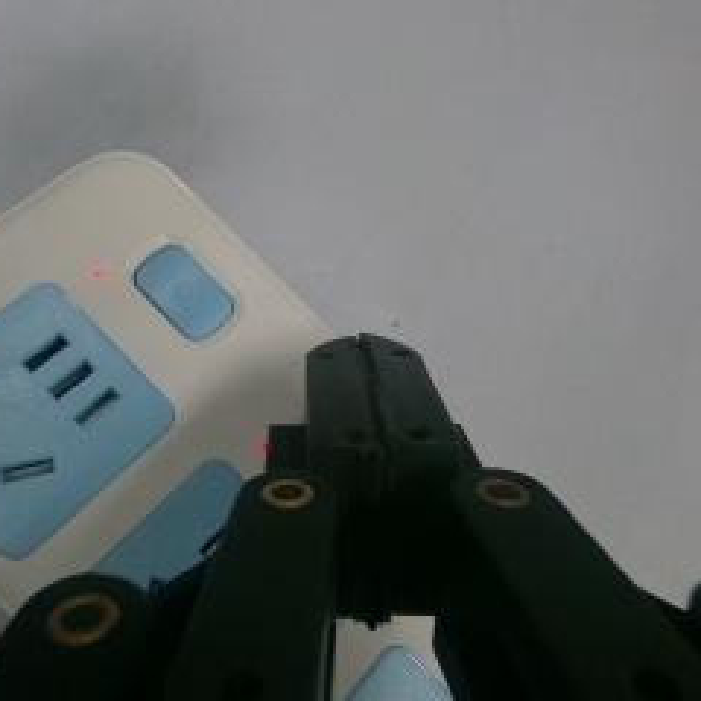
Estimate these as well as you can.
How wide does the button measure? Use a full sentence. The estimated width of the button is 1.2 cm.
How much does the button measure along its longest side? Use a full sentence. From one end to the other, the button is roughly 1.9 cm.
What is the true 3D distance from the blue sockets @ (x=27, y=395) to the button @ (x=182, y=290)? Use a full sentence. The estimated distance from the button to the blue sockets is 3.2 cm.
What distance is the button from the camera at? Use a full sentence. The button has a depth from the camera of 11.5 cm.
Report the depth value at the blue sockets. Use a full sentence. The camera sees the blue sockets at a depth of 10.3 cm.
